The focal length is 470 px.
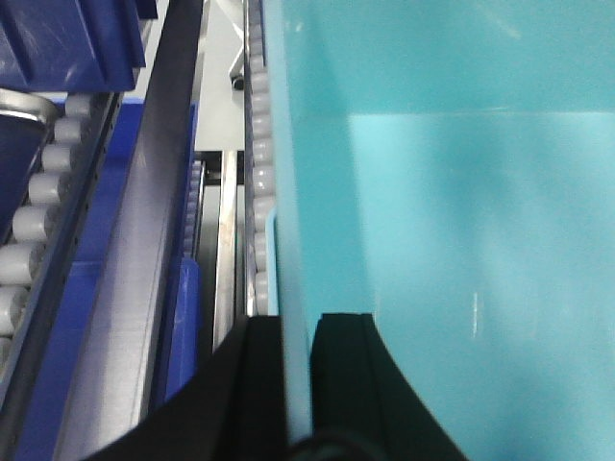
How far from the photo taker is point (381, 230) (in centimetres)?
20.9

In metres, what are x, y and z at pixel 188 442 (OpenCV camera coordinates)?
(-0.015, 0.034, 0.068)

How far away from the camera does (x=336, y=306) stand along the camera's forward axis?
8.22 inches

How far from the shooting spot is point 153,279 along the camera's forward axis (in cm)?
30.5

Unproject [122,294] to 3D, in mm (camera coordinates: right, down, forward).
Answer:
(-107, 54, 298)

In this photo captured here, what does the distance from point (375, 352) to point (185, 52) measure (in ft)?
1.529

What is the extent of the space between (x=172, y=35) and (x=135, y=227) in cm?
26.6

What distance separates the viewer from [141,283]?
304 mm

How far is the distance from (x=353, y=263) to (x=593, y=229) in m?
0.103

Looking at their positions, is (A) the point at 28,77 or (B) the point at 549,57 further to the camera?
(A) the point at 28,77

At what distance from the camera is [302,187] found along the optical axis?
24.6cm

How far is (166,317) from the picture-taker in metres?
0.300

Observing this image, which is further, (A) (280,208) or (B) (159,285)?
(B) (159,285)

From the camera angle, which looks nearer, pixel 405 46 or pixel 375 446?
pixel 375 446

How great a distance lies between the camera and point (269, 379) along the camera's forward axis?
8.8cm

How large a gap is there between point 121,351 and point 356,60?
0.672 ft

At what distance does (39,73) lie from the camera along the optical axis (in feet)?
1.436
